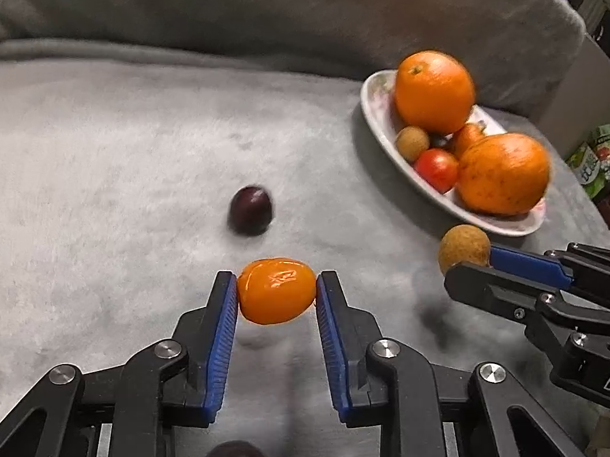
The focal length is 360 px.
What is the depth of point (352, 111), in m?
0.280
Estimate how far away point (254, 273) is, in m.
0.117
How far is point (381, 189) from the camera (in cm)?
22.5
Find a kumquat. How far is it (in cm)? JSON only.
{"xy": [277, 291], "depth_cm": 11.2}
